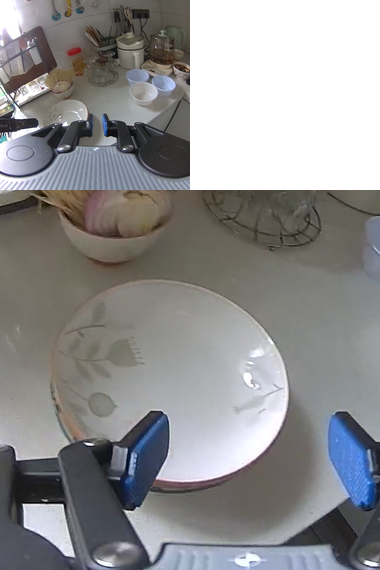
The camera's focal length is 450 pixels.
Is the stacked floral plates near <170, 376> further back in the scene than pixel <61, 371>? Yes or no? Yes
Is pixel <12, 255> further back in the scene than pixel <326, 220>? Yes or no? No
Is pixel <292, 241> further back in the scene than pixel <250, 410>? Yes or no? Yes
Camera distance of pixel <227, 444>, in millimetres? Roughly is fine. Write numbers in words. Three hundred sixty-two millimetres
